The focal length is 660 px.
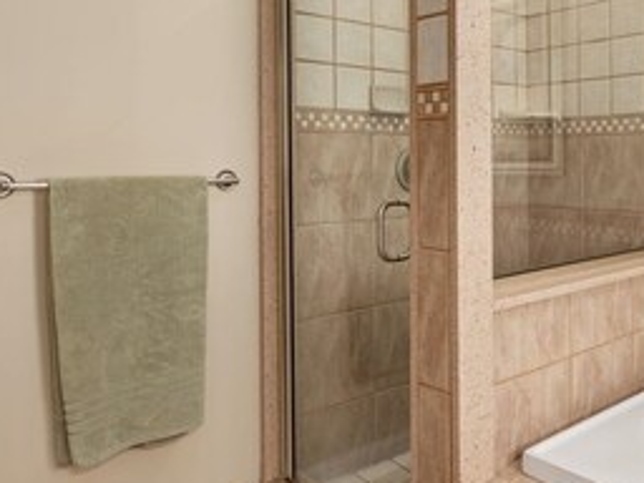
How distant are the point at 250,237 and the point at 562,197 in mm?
970

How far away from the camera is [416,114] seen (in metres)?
1.48

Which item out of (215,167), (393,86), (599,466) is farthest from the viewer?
(215,167)

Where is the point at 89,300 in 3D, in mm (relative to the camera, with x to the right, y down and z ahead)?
(-548, 128, 1867)

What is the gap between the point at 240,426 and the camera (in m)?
2.21

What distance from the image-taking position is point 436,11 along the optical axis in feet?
4.52

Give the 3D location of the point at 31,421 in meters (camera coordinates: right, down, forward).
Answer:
(-0.67, 0.42, 1.91)

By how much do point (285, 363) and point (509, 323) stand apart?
0.89 metres

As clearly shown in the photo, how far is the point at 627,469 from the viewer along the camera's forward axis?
139 cm

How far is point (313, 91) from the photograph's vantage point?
6.67 ft

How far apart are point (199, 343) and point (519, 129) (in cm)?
109

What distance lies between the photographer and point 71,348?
1859 millimetres

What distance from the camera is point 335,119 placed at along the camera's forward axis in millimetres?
2013

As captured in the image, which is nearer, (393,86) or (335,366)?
(393,86)

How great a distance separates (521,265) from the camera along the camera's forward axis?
172 cm

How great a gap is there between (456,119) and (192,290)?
38.0 inches

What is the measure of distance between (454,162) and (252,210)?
3.03 feet

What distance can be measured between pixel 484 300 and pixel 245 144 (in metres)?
0.99

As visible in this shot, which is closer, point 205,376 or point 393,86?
point 393,86

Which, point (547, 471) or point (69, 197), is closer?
point (547, 471)

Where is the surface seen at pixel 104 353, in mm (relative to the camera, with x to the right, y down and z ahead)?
(-516, 263, 1902)

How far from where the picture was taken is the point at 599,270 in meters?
1.77

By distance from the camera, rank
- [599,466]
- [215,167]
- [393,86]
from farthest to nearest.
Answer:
[215,167] > [393,86] > [599,466]
